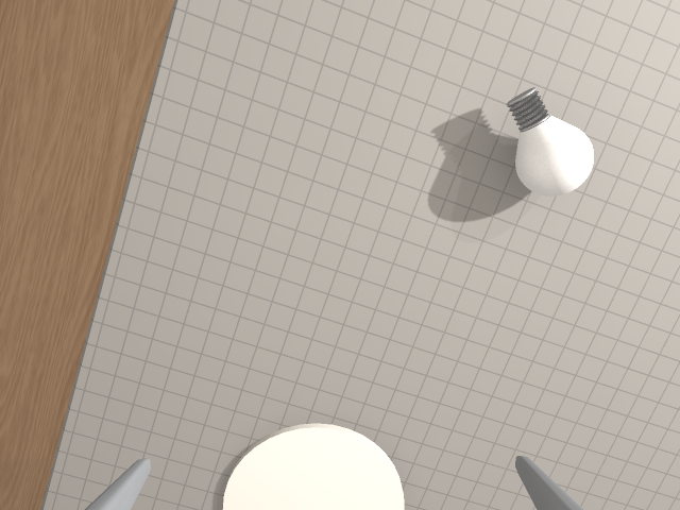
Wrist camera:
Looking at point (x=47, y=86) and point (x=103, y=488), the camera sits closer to point (x=103, y=488).
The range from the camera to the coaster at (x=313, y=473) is 0.252m.
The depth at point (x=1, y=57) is 0.852m.
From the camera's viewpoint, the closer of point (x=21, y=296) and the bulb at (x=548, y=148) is the bulb at (x=548, y=148).
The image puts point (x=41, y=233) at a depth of 0.921m.
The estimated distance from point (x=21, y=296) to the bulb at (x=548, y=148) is 1.053m.
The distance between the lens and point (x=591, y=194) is 0.231m.
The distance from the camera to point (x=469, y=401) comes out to 0.251m.
